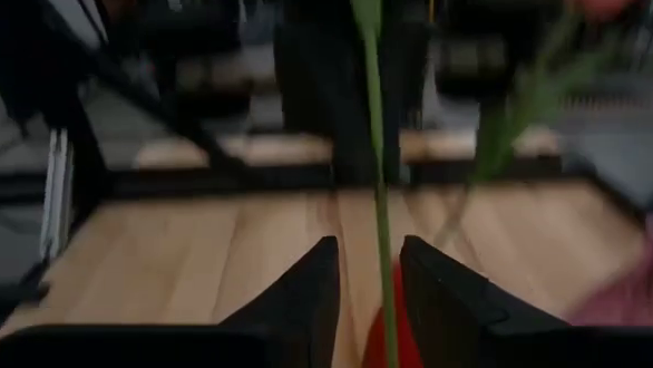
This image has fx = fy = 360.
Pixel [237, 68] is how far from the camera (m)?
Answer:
0.177 m
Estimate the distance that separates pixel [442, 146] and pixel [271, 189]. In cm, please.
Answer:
31.0 cm
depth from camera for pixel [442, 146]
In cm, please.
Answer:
62.8 cm
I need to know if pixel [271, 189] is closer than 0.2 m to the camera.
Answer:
no
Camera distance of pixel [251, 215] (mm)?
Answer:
483 mm
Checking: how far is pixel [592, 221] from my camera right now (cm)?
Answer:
45.8 cm
